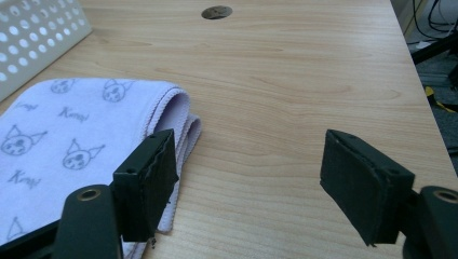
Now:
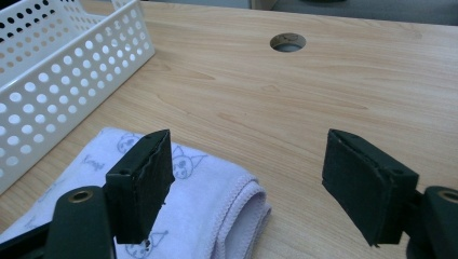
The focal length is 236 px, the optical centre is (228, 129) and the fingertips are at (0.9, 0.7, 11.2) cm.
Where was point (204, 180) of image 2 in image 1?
[136, 98]
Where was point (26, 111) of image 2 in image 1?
out of view
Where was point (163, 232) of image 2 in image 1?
[100, 146]
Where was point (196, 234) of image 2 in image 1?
[130, 141]
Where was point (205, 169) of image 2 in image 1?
[136, 89]
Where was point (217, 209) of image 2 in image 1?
[146, 112]
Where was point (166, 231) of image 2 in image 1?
[103, 145]
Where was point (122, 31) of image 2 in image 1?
[52, 3]
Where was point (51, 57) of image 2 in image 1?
out of view
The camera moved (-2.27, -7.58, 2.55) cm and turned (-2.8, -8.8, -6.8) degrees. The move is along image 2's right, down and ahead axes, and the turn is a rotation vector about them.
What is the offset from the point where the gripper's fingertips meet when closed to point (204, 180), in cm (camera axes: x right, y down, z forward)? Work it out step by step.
In image 1: (136, 98)
Lens distortion: small
Corrected for the turn = (136, 98) rotated by (2.8, 8.8, 6.8) degrees = (180, 80)
Disparity in y = 80 − 180 = -100 px
Pixels from centre = 80 − 129 = -49 px
Depth = (focal length × move down − pixels from centre × move ahead) ÷ disparity = (236 × (-7.58) − (-49) × 2.55) ÷ (-100) = (-1788.88 − (-124.95)) ÷ (-100) = -1663.93 ÷ (-100) = 16.6 cm
Right of the camera = (x − centre x) × depth ÷ focal length = (204 − 228) × 16.6 ÷ 236 = -1.7 cm
Down from the camera = (y − centre y) × depth ÷ focal length = (180 − 129) × 16.6 ÷ 236 = 3.6 cm
Offset = (right, down, depth) − fingertips = (-1.7, 3.6, 16.6) − (0.9, 0.7, 11.2) = (-2.6, 2.9, 5.4) cm
If I closed now, would that point be between the fingertips? no
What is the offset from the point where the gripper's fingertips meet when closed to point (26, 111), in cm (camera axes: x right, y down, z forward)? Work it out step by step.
In image 1: out of view, so can't triangulate
Depth by eye ≈ 22.6 cm
Right of the camera ≈ -19.6 cm
Down from the camera ≈ -1.7 cm
Offset = (right, down, depth) − fingertips = (-19.6, -1.7, 22.6) − (0.9, 0.7, 11.2) = (-20.5, -2.4, 11.4) cm
If I closed now, would that point be between the fingertips? no
